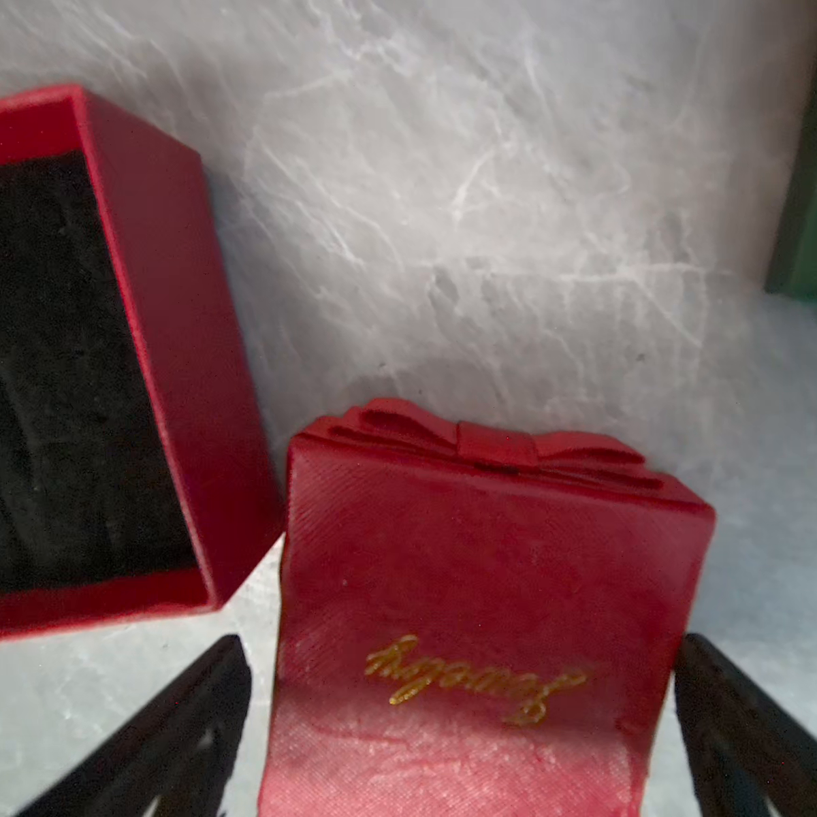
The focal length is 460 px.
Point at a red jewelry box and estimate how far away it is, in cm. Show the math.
Location: (494, 559)
Opposite edges: (283, 604), (680, 637)
Size in the image = √((680 - 283)² + (637 - 604)²) = 398 px
Real size ≈ 7.8 cm
Depth = focal length · real size / size in the image = 460 · 7.8 / 398 = 9.0 cm
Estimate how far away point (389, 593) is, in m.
0.088
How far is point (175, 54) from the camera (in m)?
0.097
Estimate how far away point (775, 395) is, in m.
0.105
